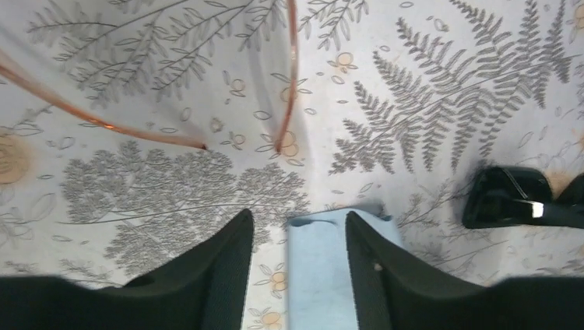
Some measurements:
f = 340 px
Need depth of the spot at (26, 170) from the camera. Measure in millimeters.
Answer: 170 millimeters
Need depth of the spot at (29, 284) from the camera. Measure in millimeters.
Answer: 34 millimeters
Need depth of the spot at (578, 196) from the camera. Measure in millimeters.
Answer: 220 millimeters
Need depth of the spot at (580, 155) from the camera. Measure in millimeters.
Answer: 221 millimeters
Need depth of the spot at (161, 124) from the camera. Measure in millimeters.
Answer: 171 millimeters
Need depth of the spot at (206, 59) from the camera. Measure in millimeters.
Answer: 163 millimeters
